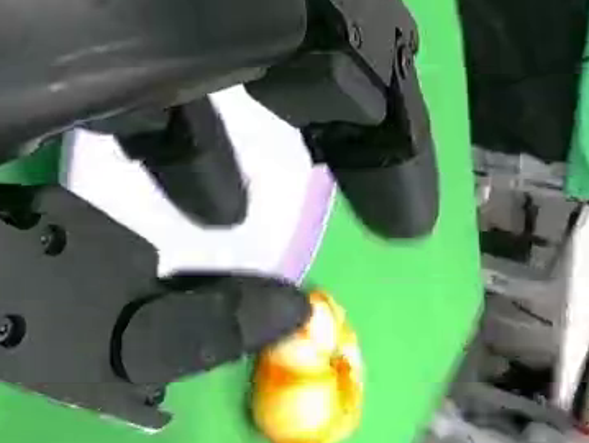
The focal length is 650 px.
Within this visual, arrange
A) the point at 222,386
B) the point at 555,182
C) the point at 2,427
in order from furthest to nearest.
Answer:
1. the point at 555,182
2. the point at 222,386
3. the point at 2,427

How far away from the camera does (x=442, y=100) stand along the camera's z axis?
1.948 ft

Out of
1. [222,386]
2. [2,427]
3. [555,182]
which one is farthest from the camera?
[555,182]

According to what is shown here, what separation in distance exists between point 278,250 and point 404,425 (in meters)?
0.358

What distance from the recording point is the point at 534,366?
323.6 cm

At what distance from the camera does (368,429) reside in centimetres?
58.9

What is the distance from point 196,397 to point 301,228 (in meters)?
0.121

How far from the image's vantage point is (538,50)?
92.4 centimetres

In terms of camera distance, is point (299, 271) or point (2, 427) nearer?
point (2, 427)

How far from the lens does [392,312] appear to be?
1.932 ft

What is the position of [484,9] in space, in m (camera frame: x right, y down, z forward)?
(0.272, -0.305, 0.914)

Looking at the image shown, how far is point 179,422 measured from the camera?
0.358m

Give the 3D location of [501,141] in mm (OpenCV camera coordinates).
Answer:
(349, -135, 1079)

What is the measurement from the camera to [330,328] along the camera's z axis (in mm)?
450

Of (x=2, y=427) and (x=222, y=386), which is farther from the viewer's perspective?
(x=222, y=386)

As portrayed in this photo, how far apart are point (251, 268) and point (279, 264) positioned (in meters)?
0.027

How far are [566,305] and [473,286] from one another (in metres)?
0.672

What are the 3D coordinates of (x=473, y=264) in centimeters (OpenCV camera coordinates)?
(21.5, 5.2, 77.1)

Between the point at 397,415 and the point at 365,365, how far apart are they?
4.96 inches

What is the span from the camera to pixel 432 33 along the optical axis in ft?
1.794

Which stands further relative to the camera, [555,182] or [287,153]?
[555,182]

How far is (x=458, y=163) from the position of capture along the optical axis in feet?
2.181

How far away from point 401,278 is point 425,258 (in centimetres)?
5.8
